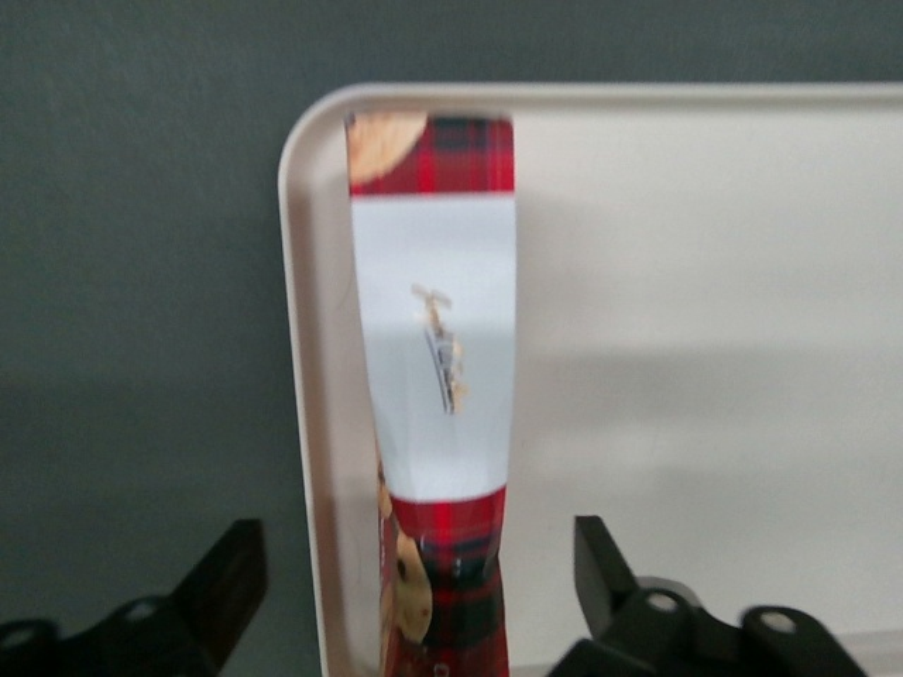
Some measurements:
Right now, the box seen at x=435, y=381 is 55 millimetres from the gripper tips.
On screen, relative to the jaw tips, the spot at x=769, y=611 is lower.
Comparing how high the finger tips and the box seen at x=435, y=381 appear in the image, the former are lower.
